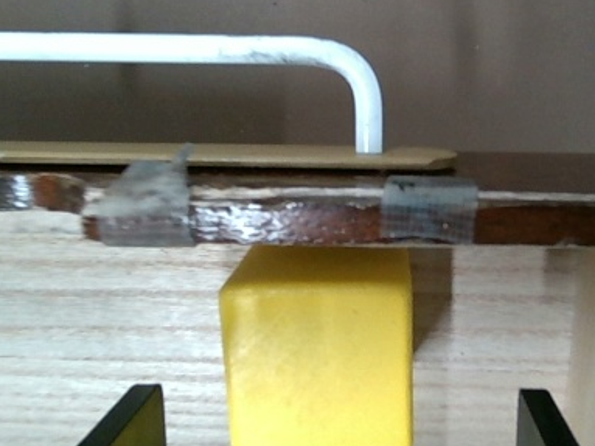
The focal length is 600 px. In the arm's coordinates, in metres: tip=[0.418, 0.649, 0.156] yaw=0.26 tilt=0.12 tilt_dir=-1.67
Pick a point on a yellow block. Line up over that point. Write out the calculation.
Yellow block: pixel (317, 320)
Going straight down, the gripper lands at: (346, 400)
Offset right in the picture ~ -0.007 m
Offset up in the picture ~ 0.025 m
Picture right, in the arm's axes = (cos(yaw), sin(yaw)) = (cos(0.26), sin(0.26)) = (0.966, 0.257)
Picture up, in the arm's axes = (-sin(yaw), cos(yaw)) = (-0.257, 0.966)
Move = offset right * picture right + offset up * picture up = -0.007 * (0.966, 0.257) + 0.025 * (-0.257, 0.966) = (-0.013, 0.022) m
New position = tip + move = (0.418, 0.649) + (-0.013, 0.022) = (0.405, 0.671) m
Distance to move = sqrt((-0.013)**2 + 0.022**2) = 0.026 m
Lined up to begin with (within 0.02 m)? 0.026 >= 0.02, so no
